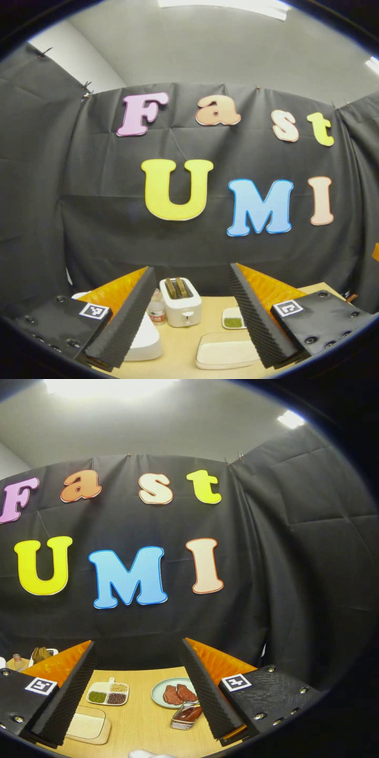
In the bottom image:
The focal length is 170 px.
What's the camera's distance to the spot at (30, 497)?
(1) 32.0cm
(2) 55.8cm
(2)
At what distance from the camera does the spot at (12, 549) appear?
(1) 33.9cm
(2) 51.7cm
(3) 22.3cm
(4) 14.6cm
(2)
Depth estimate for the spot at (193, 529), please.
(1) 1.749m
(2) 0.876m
(2)
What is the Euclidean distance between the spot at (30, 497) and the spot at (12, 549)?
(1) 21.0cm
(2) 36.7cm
(2)
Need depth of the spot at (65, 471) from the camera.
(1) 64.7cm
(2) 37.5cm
(1)
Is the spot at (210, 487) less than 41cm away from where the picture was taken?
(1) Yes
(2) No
(2)
